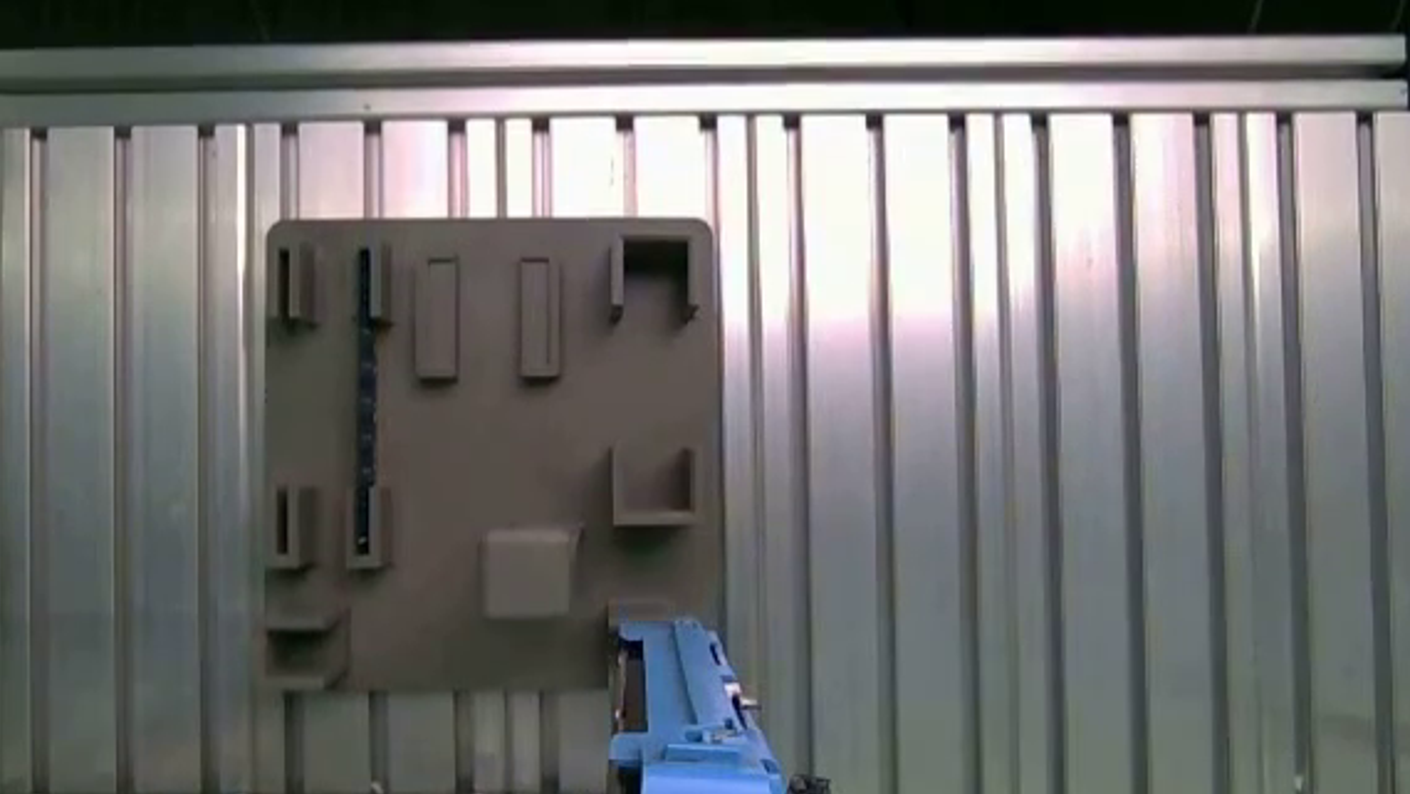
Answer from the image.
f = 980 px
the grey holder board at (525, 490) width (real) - 21 cm
